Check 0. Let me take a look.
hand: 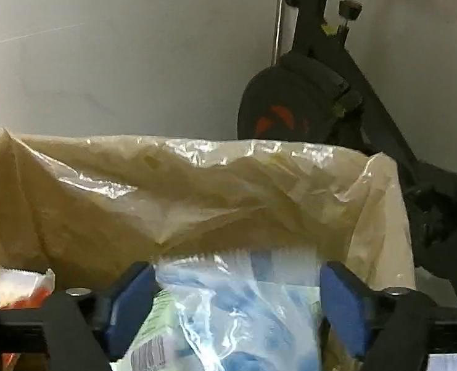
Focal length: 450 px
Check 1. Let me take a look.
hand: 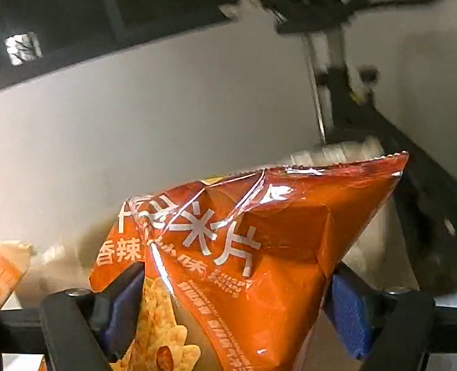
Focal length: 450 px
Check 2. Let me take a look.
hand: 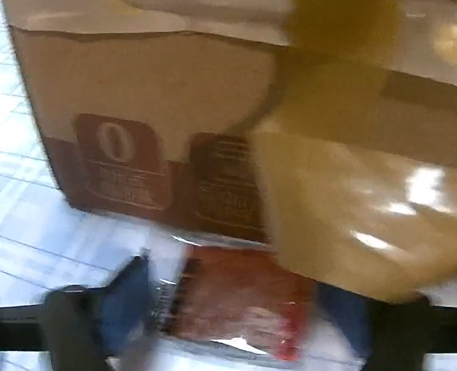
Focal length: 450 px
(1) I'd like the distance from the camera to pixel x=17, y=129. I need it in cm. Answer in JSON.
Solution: {"answer_cm": 23.8}
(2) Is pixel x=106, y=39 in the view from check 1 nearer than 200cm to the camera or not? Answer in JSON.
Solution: {"answer": true}
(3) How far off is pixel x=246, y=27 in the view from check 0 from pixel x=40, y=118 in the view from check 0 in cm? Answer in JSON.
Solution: {"answer_cm": 68.1}
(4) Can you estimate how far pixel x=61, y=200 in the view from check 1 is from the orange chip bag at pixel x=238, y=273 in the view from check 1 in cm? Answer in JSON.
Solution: {"answer_cm": 121.3}
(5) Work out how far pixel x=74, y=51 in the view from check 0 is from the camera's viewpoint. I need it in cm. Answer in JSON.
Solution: {"answer_cm": 109.9}
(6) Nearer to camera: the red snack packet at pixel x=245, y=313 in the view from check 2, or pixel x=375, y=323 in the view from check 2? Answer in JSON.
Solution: {"answer": "pixel x=375, y=323 in the view from check 2"}
